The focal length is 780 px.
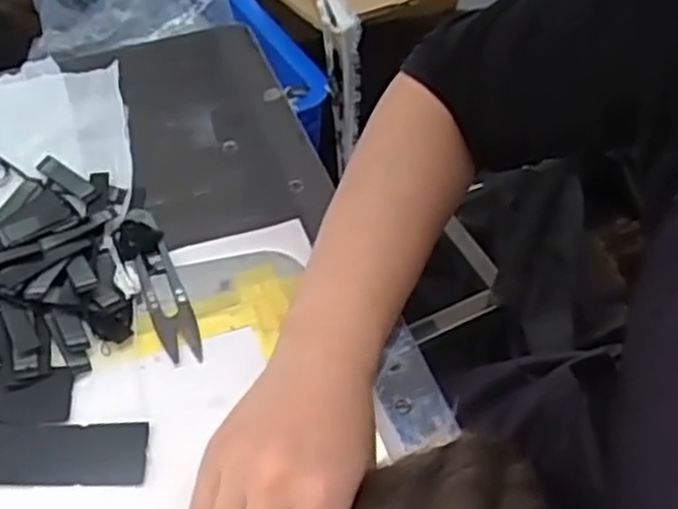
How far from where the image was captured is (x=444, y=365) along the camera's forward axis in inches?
44.79

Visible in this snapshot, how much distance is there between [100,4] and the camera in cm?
59.2

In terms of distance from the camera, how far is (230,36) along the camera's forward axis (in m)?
0.57

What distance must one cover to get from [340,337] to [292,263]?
0.08m

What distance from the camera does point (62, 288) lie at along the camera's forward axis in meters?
0.42

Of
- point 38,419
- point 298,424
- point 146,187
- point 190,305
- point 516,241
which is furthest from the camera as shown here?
point 516,241

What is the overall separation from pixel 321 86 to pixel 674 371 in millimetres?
415

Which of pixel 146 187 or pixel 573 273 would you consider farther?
pixel 573 273

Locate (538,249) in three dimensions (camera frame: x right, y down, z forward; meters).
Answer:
(0.313, -0.009, 1.233)

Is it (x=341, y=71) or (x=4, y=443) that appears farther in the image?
(x=341, y=71)

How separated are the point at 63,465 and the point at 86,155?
0.673ft

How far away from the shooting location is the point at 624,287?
1322mm

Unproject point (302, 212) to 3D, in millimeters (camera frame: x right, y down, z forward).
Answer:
(-22, -26, 477)

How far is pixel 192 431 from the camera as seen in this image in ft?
1.27

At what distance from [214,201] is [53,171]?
0.10 meters

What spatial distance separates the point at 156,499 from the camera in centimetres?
36.6

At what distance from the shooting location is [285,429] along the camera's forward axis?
342mm

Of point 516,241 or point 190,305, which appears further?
point 516,241

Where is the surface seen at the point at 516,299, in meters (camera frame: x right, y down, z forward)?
(0.272, 0.068, 1.206)

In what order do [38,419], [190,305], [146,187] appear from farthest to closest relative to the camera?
[146,187] → [190,305] → [38,419]

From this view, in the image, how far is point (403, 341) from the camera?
425 millimetres

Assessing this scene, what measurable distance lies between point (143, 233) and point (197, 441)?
0.426 feet

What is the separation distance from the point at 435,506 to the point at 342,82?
431mm
